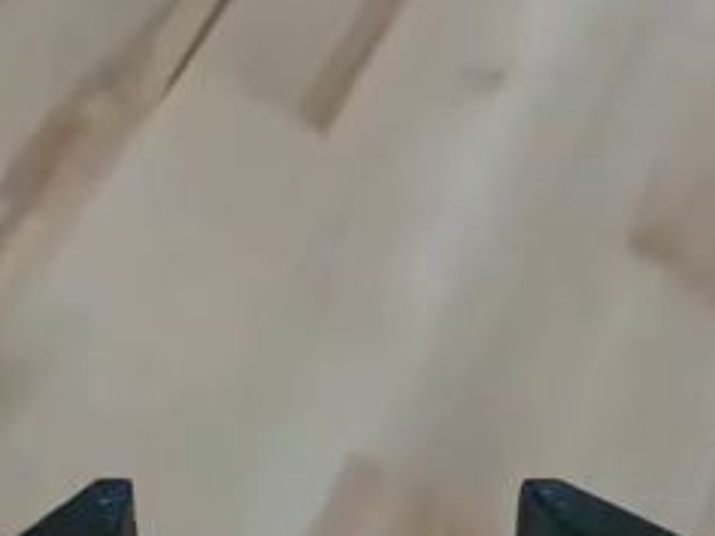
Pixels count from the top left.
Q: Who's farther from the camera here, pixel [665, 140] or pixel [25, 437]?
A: pixel [665, 140]
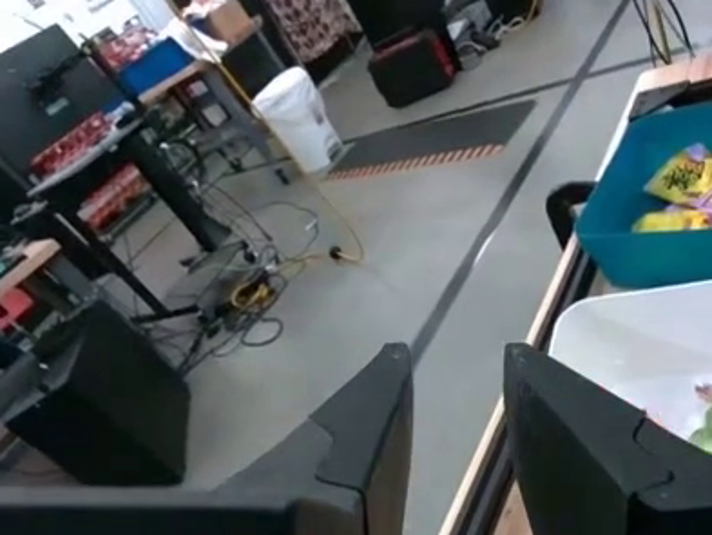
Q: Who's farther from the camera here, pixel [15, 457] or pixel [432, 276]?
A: pixel [15, 457]
